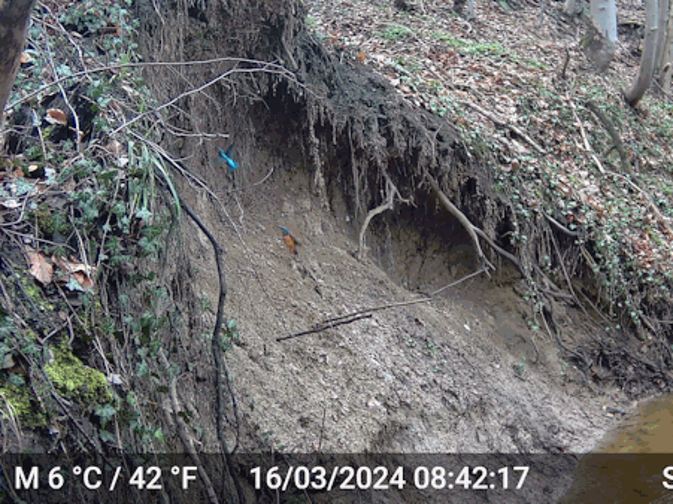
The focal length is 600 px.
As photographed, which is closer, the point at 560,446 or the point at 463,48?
the point at 560,446

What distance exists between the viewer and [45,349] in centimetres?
273

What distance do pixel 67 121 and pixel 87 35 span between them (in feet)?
4.21

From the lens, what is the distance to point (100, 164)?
3.37 m

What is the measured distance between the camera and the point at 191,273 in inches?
152

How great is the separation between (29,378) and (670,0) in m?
14.7

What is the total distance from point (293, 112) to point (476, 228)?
8.24ft

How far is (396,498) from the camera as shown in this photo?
15.6 ft

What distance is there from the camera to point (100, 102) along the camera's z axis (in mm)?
3657

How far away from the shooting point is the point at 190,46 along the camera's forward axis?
18.5 ft

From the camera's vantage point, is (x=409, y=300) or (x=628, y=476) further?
(x=409, y=300)

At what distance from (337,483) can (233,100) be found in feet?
12.2

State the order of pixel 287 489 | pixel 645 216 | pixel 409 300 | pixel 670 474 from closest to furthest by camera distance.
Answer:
pixel 287 489 → pixel 670 474 → pixel 409 300 → pixel 645 216

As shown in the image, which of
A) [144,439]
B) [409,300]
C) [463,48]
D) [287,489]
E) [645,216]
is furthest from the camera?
[463,48]

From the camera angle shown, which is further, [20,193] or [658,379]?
[658,379]

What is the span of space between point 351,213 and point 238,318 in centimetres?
229

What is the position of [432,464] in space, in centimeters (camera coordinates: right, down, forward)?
(83, 185, 518)

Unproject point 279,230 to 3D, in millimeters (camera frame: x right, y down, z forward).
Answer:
(-591, -226, 6241)

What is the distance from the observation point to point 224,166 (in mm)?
6026

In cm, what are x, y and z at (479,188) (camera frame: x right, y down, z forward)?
(167, -74, 691)

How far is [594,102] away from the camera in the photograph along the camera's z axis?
9739 mm

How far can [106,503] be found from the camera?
2.69 metres

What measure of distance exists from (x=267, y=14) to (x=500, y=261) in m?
3.85
